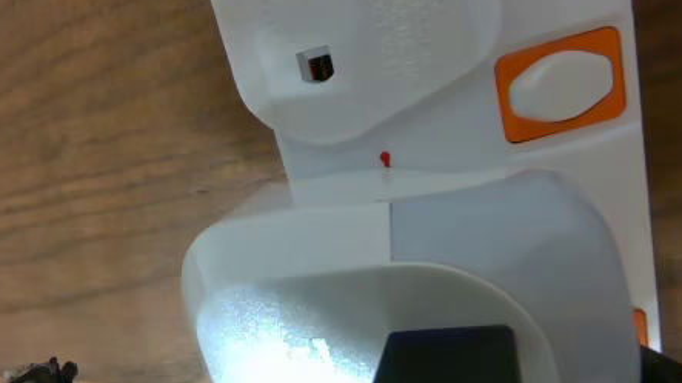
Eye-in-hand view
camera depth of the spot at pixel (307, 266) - 70 millimeters
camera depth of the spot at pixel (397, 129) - 92 millimeters
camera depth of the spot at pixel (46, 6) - 129 millimeters
